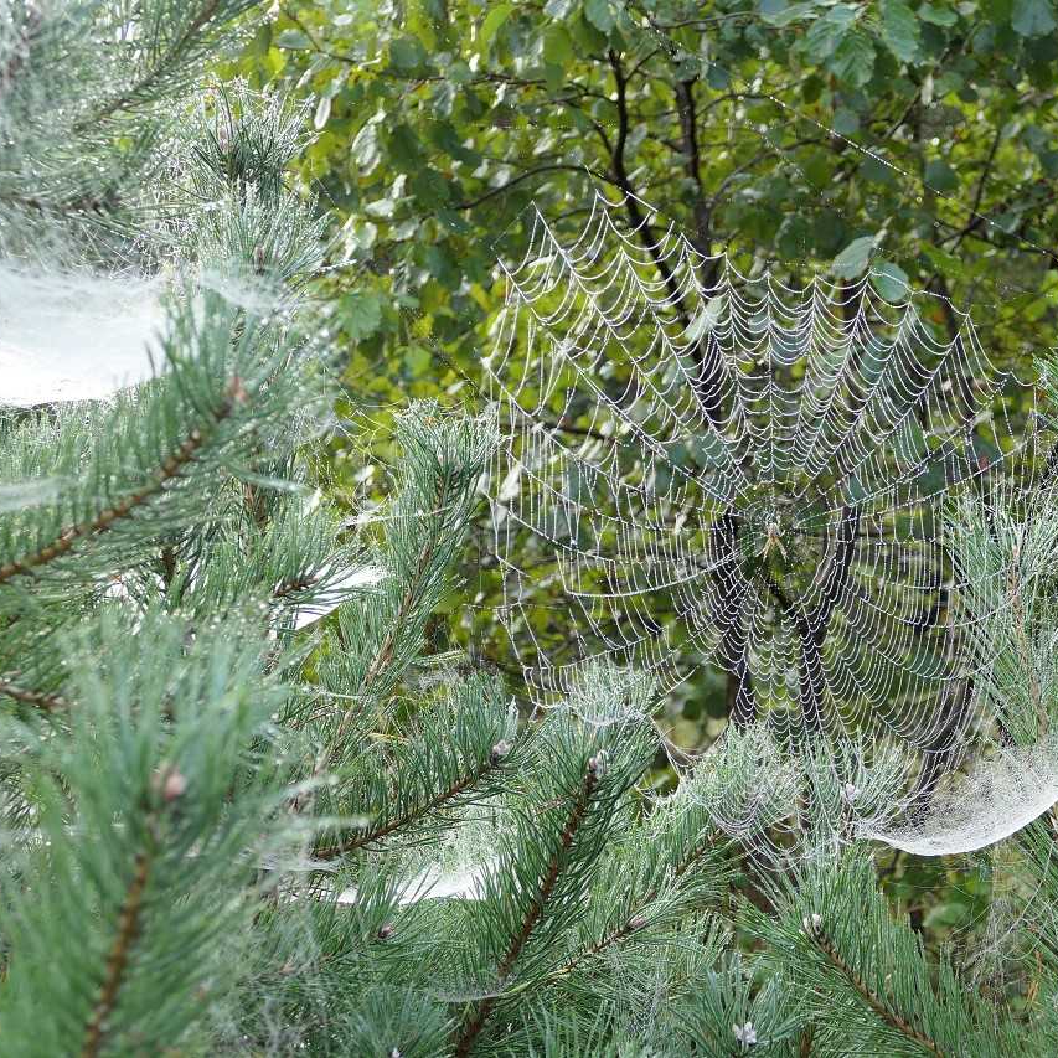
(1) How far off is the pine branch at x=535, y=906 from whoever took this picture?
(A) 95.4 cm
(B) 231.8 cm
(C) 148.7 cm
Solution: A
